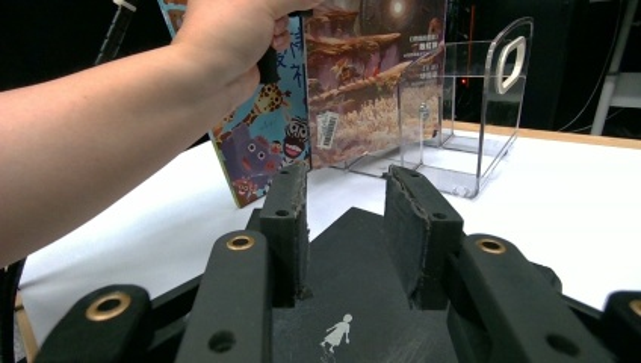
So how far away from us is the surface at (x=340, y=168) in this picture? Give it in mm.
approx. 422 mm
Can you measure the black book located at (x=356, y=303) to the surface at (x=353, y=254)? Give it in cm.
approx. 4.2 cm
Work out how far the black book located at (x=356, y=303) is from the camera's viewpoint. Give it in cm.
approx. 19.0 cm
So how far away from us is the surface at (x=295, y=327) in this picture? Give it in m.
approx. 0.183 m
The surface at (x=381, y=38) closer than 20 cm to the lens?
nope
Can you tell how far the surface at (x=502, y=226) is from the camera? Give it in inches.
approx. 11.1 in
